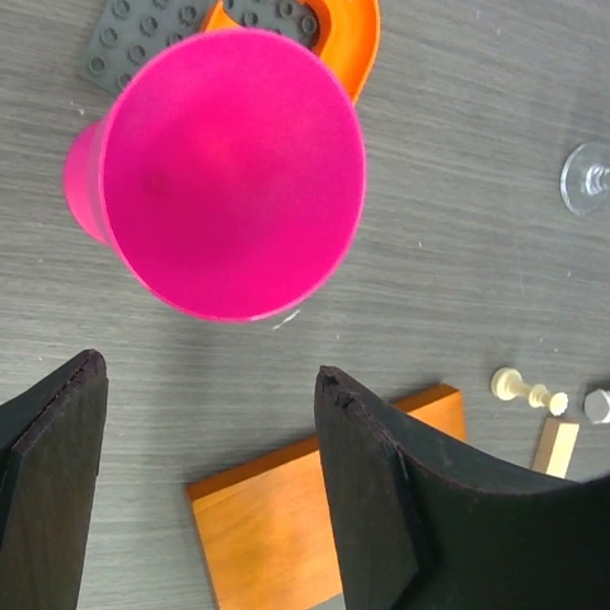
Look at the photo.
[INFO] distance from camera to the wooden block at (x=558, y=431): 46 cm
[INFO] gripper lateral delta to the wooden block at (x=558, y=431): Right: 29 cm
